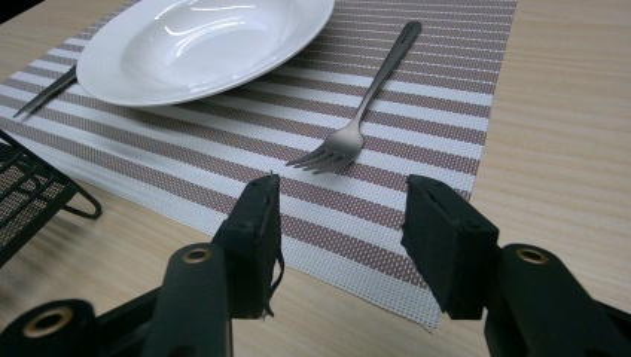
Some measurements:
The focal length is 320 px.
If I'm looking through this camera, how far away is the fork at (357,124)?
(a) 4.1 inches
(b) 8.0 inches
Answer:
b
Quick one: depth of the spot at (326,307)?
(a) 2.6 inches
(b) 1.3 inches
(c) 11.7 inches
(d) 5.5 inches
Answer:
d
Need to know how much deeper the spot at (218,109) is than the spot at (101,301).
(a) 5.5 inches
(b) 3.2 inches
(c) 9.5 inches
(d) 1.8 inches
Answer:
b
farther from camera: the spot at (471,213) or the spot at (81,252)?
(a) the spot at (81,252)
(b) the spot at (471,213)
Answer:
a
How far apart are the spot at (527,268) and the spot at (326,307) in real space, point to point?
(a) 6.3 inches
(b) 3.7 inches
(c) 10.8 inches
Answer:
b
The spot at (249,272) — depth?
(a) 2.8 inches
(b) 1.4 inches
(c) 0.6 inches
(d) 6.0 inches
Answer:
a
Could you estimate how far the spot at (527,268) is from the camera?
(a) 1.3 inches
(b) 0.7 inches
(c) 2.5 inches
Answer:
c
